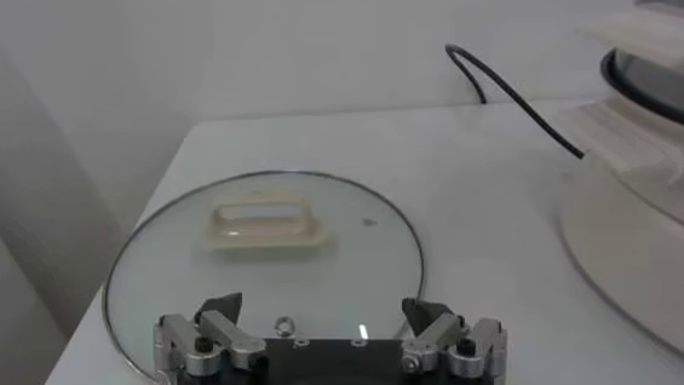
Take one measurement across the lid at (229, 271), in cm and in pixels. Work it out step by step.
Real size ≈ 28.0 cm
Edges: (105, 294), (418, 237)
Size in the image = √((418 - 105)² + (294 - 237)²) = 318 px
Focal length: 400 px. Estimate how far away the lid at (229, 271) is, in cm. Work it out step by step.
Depth = focal length · real size / size in the image = 400 · 28.0 / 318 = 35.2 cm
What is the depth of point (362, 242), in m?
0.365
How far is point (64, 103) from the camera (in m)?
0.619
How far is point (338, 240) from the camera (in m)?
0.371
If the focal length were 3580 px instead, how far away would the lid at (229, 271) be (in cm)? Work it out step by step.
Depth = focal length · real size / size in the image = 3580 · 28.0 / 318 = 315.2 cm
